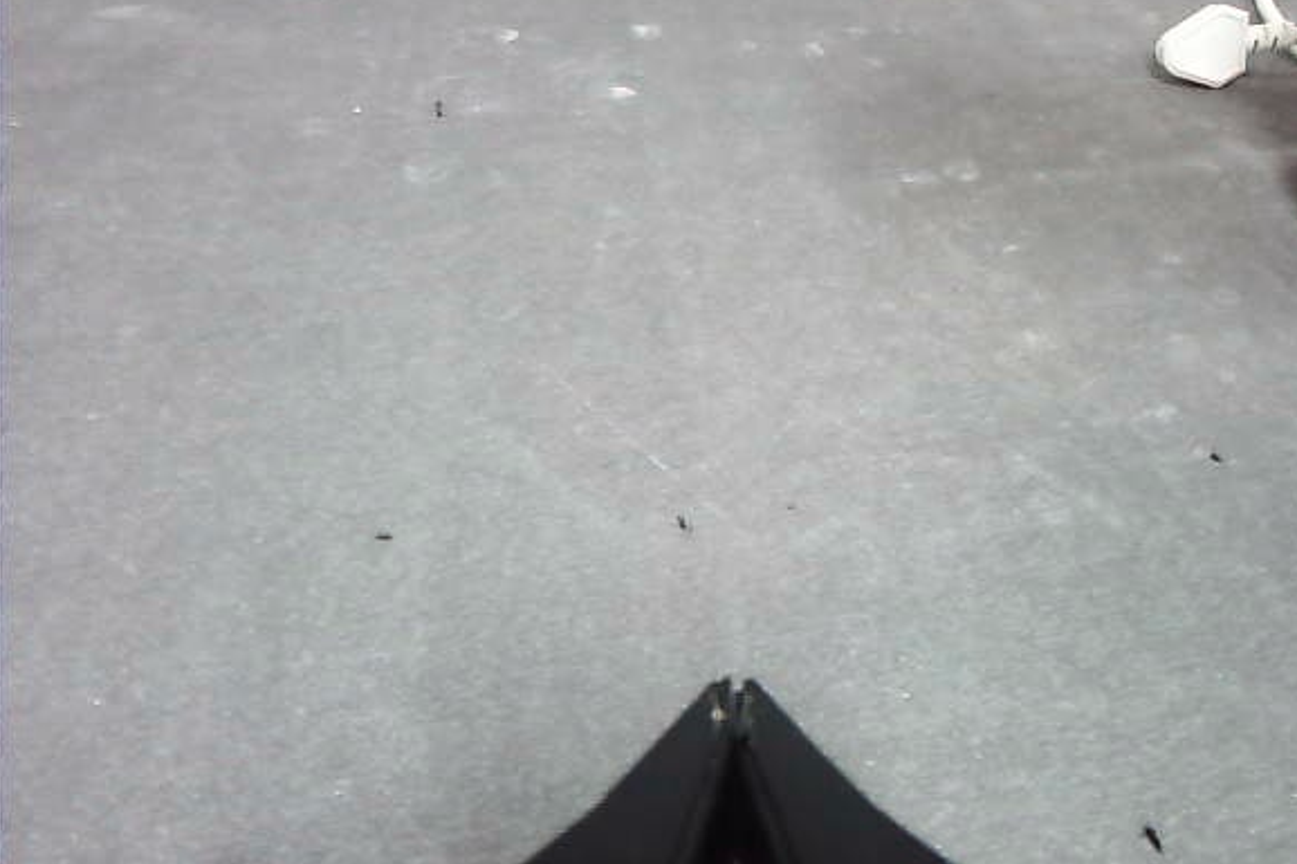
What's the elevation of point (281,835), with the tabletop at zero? ~0.000 m.
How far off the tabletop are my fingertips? ~0.071 m.
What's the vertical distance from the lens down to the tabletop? ~0.179 m.
